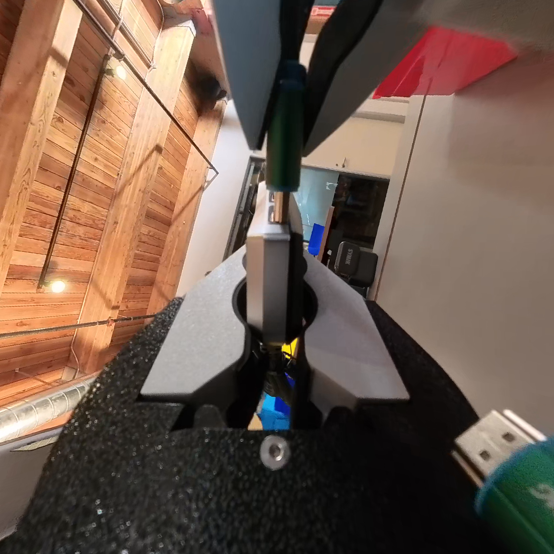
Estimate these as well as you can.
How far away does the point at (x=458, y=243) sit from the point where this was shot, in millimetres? 240 millimetres
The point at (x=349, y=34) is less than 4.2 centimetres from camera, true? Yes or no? no
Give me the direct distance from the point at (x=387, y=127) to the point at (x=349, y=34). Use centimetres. 486.9 centimetres
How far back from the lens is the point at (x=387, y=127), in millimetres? 4012 millimetres
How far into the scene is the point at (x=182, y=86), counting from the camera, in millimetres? 3727 millimetres
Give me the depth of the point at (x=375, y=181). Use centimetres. 402.1 centimetres
